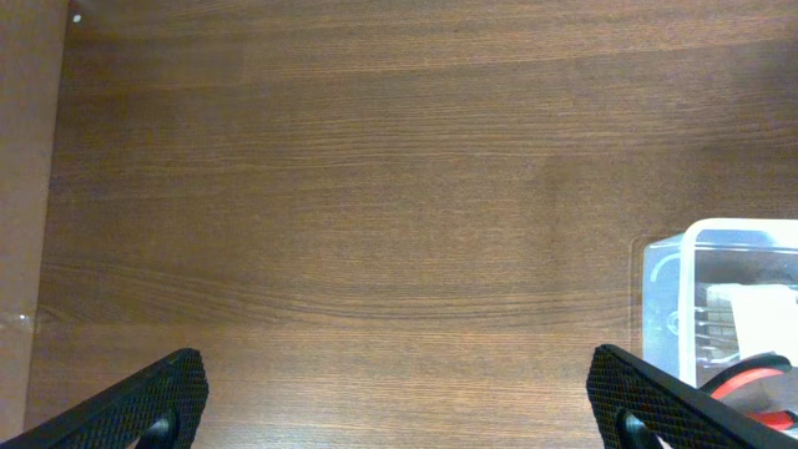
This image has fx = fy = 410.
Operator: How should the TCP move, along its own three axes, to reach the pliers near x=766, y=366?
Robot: right by 325 mm; down by 197 mm; forward by 195 mm
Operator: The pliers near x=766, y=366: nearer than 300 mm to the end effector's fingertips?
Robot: no
